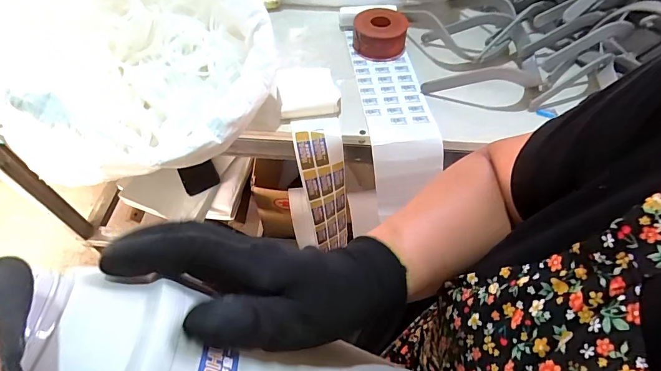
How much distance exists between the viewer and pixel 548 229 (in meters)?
0.229

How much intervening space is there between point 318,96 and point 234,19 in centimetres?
16.5

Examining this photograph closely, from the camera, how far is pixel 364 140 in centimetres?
58.9

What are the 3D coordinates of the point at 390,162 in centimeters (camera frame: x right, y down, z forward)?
(9.3, -3.5, 58.0)

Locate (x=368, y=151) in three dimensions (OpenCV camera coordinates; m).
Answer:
(0.063, -0.056, 0.614)

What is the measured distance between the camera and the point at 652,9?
588 millimetres

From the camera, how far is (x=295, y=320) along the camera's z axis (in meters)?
0.201

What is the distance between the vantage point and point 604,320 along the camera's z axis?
17.4cm

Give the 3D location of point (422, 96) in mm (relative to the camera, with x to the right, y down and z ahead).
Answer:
(157, -152, 640)

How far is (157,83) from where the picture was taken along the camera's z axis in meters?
0.567

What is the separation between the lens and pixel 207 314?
17.8 centimetres

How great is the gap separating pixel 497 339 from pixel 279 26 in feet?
2.387

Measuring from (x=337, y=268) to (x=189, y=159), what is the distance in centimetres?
32.4

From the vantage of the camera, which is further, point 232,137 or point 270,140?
point 270,140

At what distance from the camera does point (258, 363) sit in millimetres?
199

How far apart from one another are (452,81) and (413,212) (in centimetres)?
39.0

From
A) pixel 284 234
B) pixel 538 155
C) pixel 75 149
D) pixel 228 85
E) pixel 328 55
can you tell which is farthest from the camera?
pixel 284 234

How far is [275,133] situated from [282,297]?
41.7 cm

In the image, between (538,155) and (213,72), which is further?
(213,72)

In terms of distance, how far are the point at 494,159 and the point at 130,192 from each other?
785 millimetres

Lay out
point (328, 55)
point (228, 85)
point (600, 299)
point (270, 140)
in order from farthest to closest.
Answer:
point (328, 55)
point (270, 140)
point (228, 85)
point (600, 299)

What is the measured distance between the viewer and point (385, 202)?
2.035ft

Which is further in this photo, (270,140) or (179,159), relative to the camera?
(270,140)
